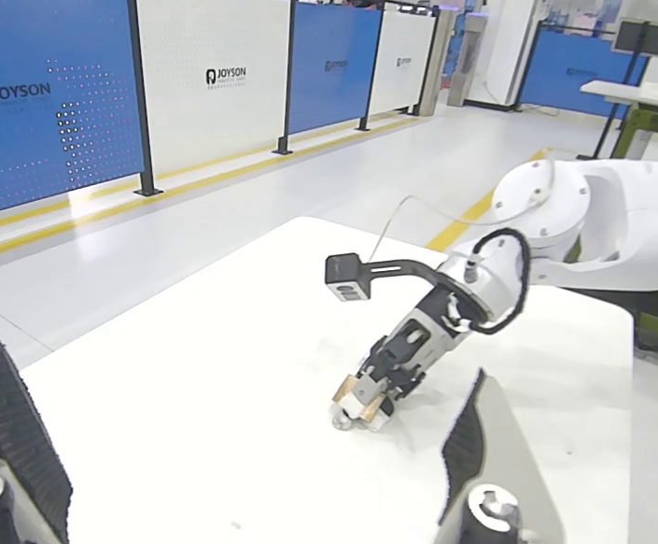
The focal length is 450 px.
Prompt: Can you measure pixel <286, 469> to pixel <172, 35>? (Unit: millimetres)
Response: Approximately 2795 millimetres.

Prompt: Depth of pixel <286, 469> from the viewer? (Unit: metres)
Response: I'd estimate 0.38 metres.

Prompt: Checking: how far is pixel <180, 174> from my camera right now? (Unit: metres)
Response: Estimated at 3.10 metres.

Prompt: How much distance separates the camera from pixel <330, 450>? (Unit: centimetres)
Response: Maybe 41 centimetres.

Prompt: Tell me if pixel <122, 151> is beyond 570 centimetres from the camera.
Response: no

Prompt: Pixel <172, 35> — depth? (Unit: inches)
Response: 102 inches, roughly.

